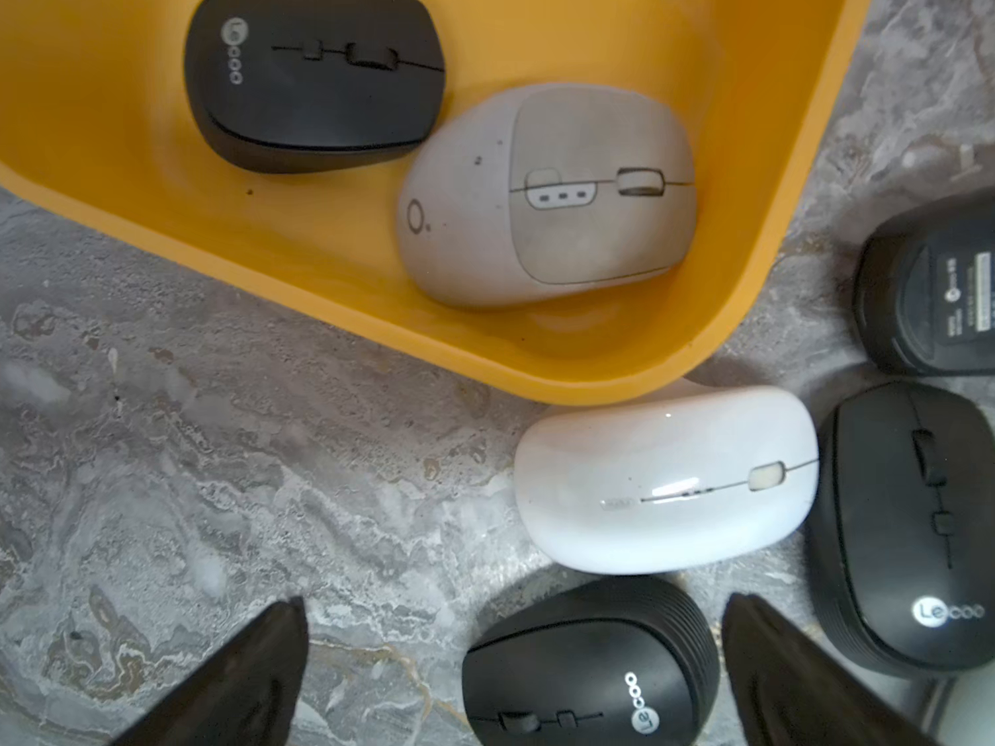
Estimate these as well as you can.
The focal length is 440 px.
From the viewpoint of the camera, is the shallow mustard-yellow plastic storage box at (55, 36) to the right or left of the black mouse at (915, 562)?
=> left
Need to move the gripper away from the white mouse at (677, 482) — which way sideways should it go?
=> left
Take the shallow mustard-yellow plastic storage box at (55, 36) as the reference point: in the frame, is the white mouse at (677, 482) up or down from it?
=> down
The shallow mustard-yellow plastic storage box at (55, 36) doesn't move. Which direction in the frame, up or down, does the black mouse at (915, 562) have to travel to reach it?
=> up
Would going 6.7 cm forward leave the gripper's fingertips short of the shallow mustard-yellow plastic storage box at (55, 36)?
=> yep
